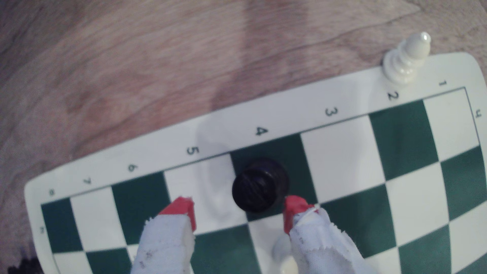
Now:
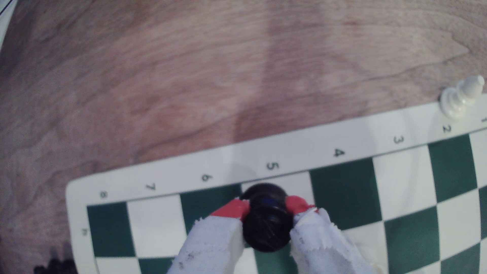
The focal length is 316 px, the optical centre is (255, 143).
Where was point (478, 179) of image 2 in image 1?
[439, 151]
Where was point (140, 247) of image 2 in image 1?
[86, 240]
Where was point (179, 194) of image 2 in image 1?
[111, 186]
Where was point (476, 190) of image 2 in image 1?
[438, 164]
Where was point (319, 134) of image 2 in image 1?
[239, 113]
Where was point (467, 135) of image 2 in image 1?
[421, 101]
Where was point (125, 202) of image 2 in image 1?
[69, 198]
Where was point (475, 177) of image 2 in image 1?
[435, 149]
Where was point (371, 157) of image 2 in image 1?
[299, 133]
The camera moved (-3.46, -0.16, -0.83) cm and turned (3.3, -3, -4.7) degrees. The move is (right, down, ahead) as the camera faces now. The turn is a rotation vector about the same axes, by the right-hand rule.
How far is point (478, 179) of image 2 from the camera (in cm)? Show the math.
Match in image 1: (439, 151)
Lens distortion: too large to triangulate
Estimated depth ≈ 15.2 cm
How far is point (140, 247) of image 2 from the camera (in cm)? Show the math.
Match in image 1: (86, 240)
Lens distortion: too large to triangulate
Estimated depth ≈ 17.6 cm
